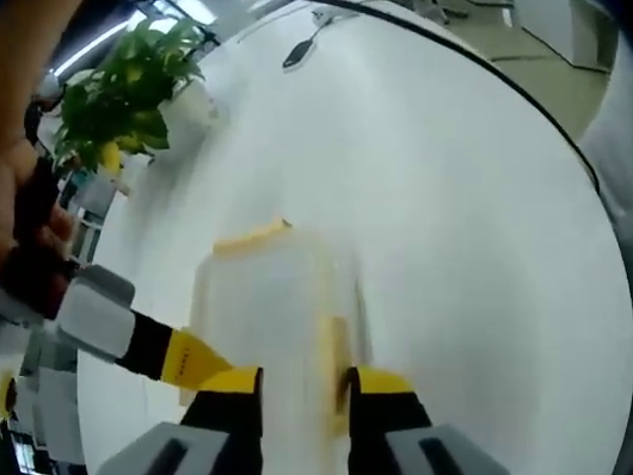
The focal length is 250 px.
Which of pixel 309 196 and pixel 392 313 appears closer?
pixel 392 313

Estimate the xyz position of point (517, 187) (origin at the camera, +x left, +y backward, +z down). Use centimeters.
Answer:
(-16.3, -15.3, -4.3)

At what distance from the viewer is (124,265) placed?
43.5cm

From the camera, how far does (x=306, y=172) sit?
0.873ft

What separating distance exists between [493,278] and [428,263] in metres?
0.052

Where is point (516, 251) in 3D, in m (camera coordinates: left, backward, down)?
(-0.144, -0.139, 0.007)

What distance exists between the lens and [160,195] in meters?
0.459

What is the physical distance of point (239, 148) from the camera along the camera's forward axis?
359mm

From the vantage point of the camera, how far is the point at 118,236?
536 mm

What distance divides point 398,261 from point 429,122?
0.150 m

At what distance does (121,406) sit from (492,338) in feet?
1.801

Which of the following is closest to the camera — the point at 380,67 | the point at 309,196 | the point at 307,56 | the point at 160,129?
the point at 309,196

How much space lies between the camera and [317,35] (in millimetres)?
467

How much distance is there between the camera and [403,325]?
0.160 meters

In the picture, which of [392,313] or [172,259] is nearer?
[392,313]

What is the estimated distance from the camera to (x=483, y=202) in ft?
0.542

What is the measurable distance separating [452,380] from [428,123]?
227 mm

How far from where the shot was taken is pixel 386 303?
17.2 cm

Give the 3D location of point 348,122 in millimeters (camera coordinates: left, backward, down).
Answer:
(-37, -270, -134)

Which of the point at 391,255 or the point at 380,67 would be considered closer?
the point at 391,255

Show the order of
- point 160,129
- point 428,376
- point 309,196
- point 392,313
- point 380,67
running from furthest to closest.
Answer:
1. point 160,129
2. point 380,67
3. point 309,196
4. point 392,313
5. point 428,376

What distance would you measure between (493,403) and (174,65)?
0.635 metres
